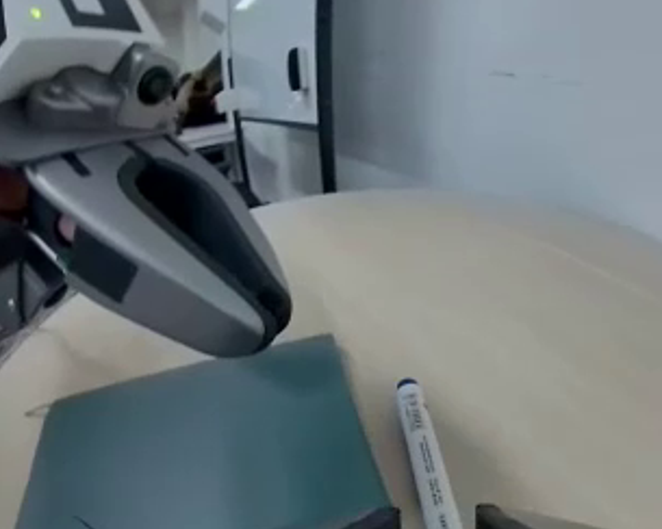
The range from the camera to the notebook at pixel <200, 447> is 174 millimeters.
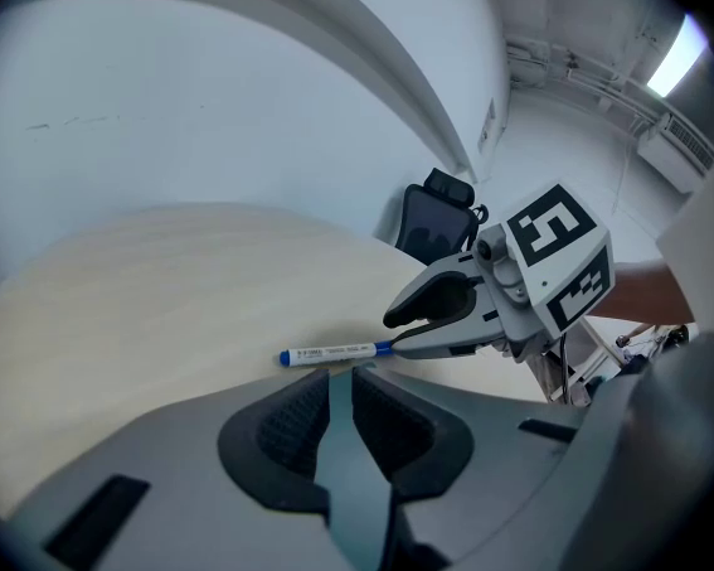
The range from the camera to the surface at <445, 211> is 1259 millimeters.
